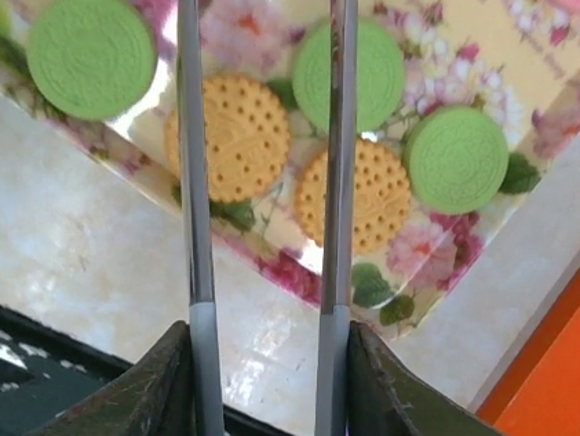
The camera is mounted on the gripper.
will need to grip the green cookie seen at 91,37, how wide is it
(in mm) Roughly 44 mm.
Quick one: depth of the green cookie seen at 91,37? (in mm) Close to 211 mm.
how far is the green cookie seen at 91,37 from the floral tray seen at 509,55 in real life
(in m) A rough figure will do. approx 0.16 m
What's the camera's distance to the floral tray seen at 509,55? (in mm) It's about 246 mm away.
